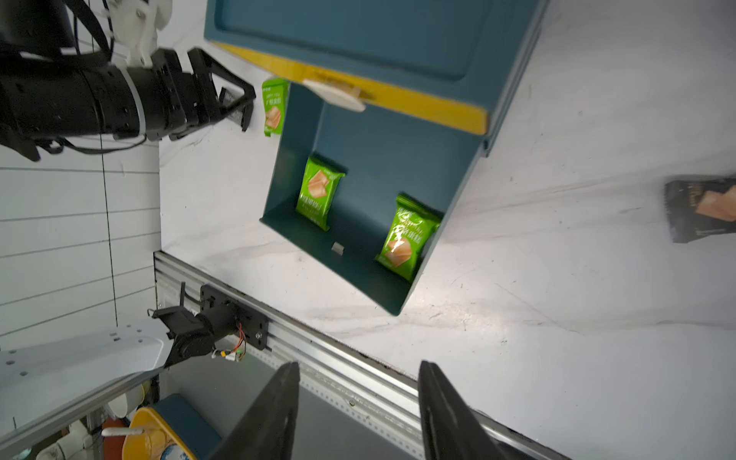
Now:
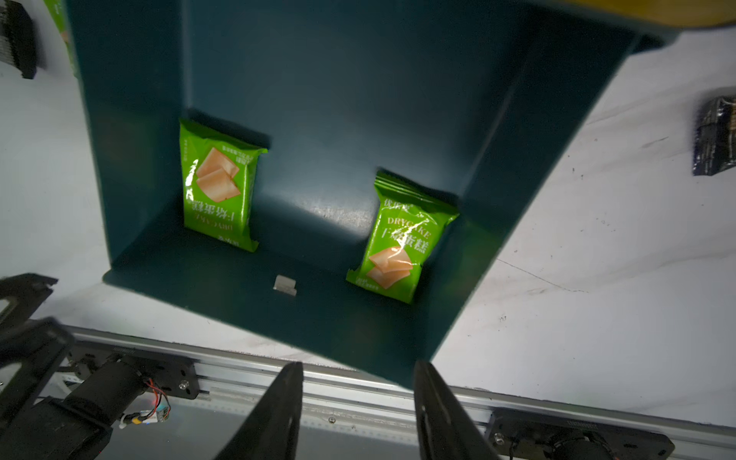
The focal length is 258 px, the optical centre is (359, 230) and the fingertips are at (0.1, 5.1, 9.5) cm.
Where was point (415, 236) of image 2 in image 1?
[415, 232]
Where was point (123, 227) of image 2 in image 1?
[271, 200]
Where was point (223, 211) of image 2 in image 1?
[316, 203]
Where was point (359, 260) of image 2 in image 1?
[382, 246]
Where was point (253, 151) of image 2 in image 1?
[338, 174]
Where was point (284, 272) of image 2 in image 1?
[339, 242]
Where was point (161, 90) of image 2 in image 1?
[305, 141]
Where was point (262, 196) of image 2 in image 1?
[337, 200]
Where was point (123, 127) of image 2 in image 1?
[286, 155]
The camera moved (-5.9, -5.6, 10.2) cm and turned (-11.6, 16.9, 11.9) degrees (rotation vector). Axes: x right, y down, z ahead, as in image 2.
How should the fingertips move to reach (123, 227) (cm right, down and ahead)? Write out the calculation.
Same point in image 1: (271, 200)
Lens distortion: small, but non-square pixels can throw off triangulation
Depth by eye ≈ 16.4 cm
Right of the camera = (x - centre x) * depth / focal length = (123 - 359) * 16.4 / 258 = -15.0 cm
Down from the camera = (y - centre y) * depth / focal length = (227 - 230) * 16.4 / 258 = -0.2 cm
Offset = (right, down, depth) - fingertips = (-15.0, -0.2, 16.4) - (0.1, 5.1, 9.5) = (-15.1, -5.3, 6.9) cm
Would closing now pinch that exact spot? no
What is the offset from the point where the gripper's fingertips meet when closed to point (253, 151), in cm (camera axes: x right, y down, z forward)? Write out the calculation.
Same point in image 1: (338, 174)
Lens distortion: small, but non-square pixels can throw off triangulation
Depth by eye ≈ 17.7 cm
Right of the camera ≈ -7.3 cm
Down from the camera ≈ -5.0 cm
Offset = (right, down, depth) - fingertips = (-7.3, -5.0, 17.7) - (0.1, 5.1, 9.5) = (-7.4, -10.1, 8.2) cm
Would closing now pinch that exact spot? no
